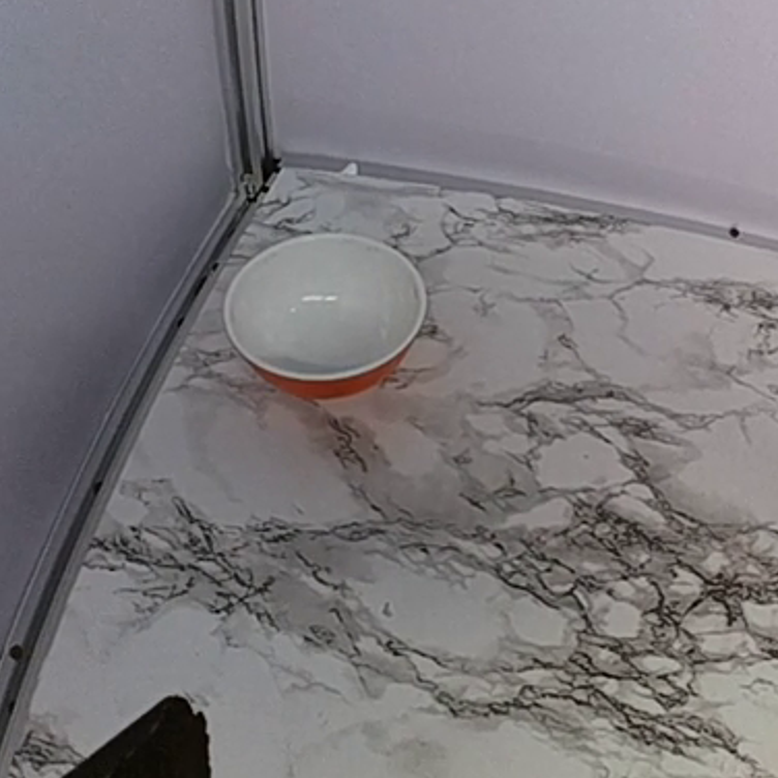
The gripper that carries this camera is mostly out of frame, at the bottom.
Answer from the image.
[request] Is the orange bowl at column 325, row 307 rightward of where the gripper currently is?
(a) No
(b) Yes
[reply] a
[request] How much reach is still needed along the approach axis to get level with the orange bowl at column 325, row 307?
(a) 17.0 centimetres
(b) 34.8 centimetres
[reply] b
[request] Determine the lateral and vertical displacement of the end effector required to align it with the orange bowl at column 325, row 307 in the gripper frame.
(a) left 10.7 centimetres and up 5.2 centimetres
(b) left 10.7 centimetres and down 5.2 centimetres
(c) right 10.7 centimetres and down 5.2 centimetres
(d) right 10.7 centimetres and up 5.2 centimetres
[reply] b
